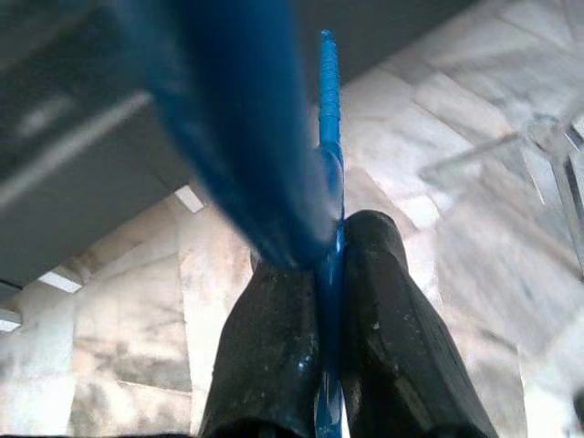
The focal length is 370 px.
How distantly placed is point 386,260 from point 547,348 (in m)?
0.811

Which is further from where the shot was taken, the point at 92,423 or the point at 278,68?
the point at 92,423

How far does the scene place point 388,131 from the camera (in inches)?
40.01

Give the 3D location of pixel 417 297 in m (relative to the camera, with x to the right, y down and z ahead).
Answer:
(0.022, 0.014, 0.065)

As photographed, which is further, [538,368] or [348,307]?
[538,368]

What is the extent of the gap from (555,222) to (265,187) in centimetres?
92.3

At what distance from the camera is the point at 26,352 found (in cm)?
94.6

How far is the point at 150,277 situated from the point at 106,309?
13.6cm

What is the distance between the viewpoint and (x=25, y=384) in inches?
35.61

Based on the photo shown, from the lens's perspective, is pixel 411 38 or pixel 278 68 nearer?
pixel 278 68

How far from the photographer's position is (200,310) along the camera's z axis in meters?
0.886

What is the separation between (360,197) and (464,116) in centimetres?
36.2

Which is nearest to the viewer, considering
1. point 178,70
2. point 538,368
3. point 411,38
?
point 178,70

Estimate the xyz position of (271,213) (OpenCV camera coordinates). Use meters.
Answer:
(-0.005, -0.001, 0.085)

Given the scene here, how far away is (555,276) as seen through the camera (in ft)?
2.467

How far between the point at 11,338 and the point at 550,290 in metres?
1.301

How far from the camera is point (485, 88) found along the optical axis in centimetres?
100.9

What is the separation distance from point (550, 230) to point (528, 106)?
1.157ft

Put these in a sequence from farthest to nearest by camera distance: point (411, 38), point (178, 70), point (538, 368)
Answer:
point (411, 38) > point (538, 368) > point (178, 70)

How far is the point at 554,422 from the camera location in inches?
25.23

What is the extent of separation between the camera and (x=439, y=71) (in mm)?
1080

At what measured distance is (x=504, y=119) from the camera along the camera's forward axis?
94.8cm

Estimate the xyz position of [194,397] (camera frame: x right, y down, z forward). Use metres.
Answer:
(-0.215, 0.391, 0.796)
